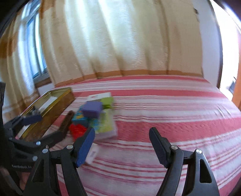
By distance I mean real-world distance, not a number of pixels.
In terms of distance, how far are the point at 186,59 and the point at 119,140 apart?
0.517 m

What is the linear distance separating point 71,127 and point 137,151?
0.146 m

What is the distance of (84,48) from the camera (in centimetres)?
43.3

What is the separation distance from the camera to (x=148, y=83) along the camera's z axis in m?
0.377

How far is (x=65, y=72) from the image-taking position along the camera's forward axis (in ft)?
1.755

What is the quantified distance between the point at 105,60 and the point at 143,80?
0.770ft

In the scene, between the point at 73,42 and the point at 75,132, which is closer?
the point at 75,132

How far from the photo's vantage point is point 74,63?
48.8 cm

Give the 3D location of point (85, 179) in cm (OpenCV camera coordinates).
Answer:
(-5.6, 11.8, 10.1)

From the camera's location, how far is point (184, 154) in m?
0.062

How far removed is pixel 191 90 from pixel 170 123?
0.223 meters

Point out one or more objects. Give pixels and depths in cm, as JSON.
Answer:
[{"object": "purple cube", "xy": [92, 110], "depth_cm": 18.0}]

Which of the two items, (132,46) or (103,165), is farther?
(132,46)

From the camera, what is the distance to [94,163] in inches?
4.96

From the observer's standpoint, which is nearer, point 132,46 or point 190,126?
point 190,126

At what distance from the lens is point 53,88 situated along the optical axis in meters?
0.622

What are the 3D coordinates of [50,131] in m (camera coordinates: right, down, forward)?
(-0.205, 0.079, 0.202)

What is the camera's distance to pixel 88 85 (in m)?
0.464
